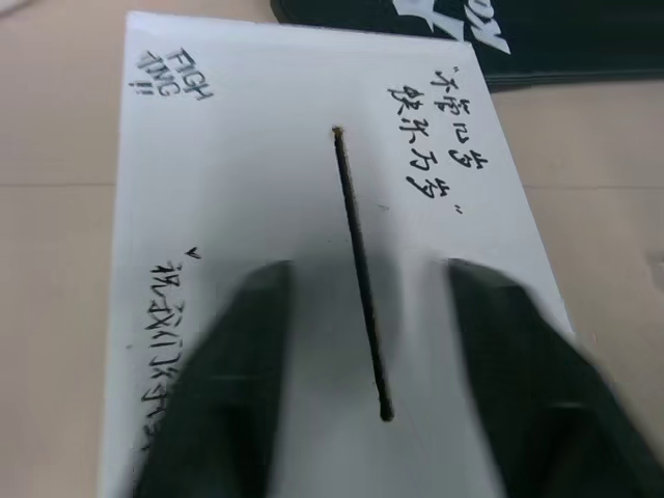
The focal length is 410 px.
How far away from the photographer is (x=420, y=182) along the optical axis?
12.5 cm

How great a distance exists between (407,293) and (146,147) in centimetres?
8.2

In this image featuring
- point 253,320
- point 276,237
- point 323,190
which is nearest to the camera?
point 253,320

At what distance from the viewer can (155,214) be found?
0.359 ft

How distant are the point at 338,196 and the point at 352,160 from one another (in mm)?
13

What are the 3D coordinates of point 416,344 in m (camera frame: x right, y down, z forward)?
(0.021, 0.024, 0.101)

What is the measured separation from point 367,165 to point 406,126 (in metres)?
0.02

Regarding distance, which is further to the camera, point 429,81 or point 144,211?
point 429,81

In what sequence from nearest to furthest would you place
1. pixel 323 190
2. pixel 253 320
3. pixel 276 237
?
pixel 253 320 < pixel 276 237 < pixel 323 190

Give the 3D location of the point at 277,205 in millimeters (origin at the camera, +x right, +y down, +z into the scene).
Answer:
(-16, -12, 119)

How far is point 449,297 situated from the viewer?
0.10 metres

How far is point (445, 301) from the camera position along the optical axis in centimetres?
10.8

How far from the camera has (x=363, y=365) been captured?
0.313ft

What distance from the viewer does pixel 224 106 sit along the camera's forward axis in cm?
12.6

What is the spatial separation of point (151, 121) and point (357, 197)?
6.2cm

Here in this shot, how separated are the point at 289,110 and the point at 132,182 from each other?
0.05 meters

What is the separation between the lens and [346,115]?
0.429ft

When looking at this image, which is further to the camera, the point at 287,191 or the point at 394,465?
the point at 287,191

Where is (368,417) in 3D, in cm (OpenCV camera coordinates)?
(0.8, 3.8, 9.0)

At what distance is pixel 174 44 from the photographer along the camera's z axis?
0.12 m

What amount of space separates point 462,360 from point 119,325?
0.08m

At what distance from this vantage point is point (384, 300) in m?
0.10

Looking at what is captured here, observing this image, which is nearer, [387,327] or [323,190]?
[387,327]
